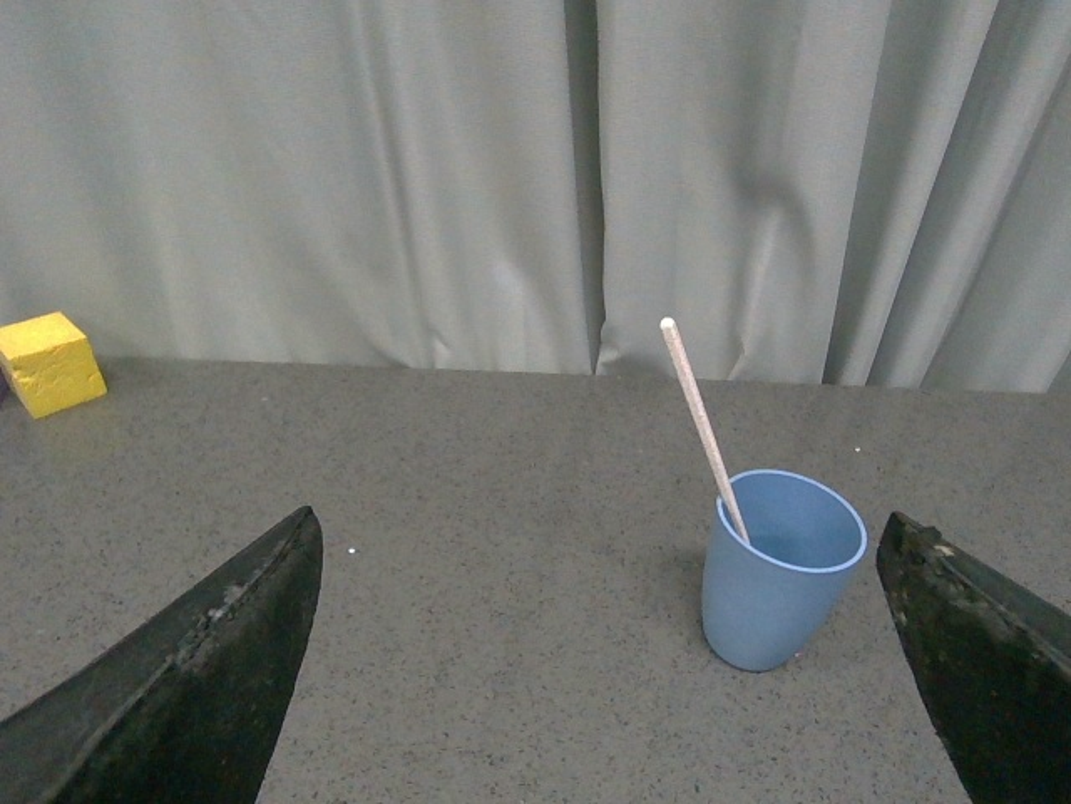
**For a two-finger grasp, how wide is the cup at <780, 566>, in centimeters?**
7.1 centimeters

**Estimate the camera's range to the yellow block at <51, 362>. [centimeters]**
56.1 centimeters

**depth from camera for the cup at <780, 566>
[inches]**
12.8 inches

